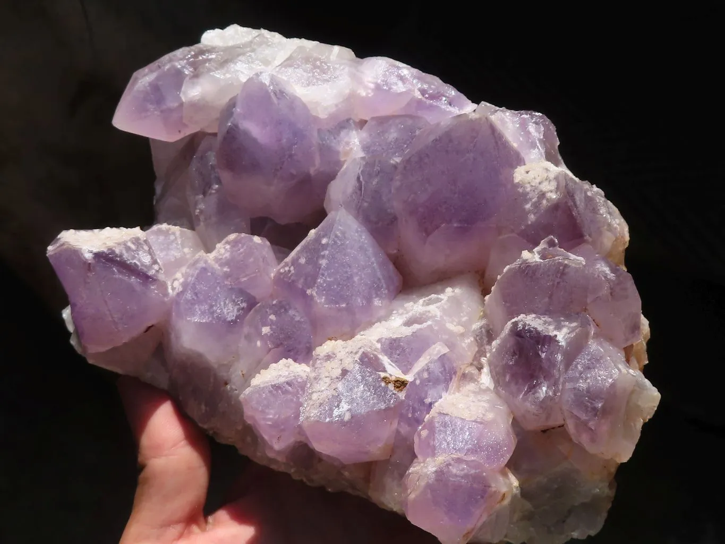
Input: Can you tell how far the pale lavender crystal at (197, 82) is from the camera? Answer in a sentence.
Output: Measured from the camera, the pale lavender crystal at (197, 82) is 13.1 inches away.
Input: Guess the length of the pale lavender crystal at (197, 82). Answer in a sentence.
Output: The maximum extent of the pale lavender crystal at (197, 82) is roughly 2.7 inches.
